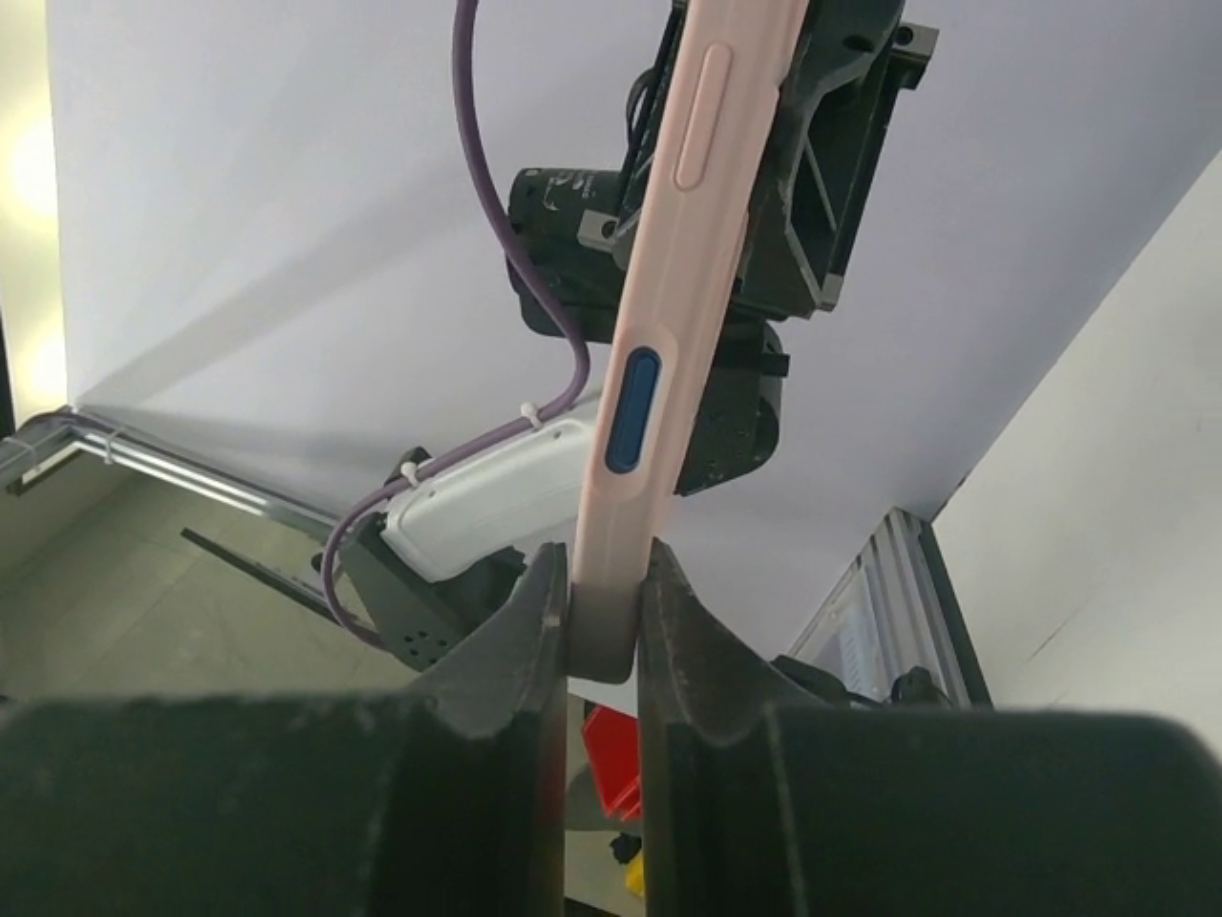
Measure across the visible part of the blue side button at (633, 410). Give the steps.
Real size: about 1.9 cm
Endpoints: (619, 472), (647, 349)
Size in the image = sqrt((647 - 619)^2 + (472 - 349)^2) = 126 px
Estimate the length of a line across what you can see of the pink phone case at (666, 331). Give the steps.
Real size: about 1.4 cm
Endpoints: (618, 318), (714, 344)
Size in the image = sqrt((714 - 618)^2 + (344 - 318)^2) = 99 px
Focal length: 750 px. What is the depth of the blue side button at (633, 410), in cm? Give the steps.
Depth = focal length * real size / size in the image = 750 * 1.9 / 126 = 11.3 cm
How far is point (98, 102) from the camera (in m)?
0.670
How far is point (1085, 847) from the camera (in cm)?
2.9
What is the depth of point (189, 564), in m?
3.008
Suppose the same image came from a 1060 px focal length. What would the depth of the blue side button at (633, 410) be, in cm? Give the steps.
Depth = focal length * real size / size in the image = 1060 * 1.9 / 126 = 16.0 cm
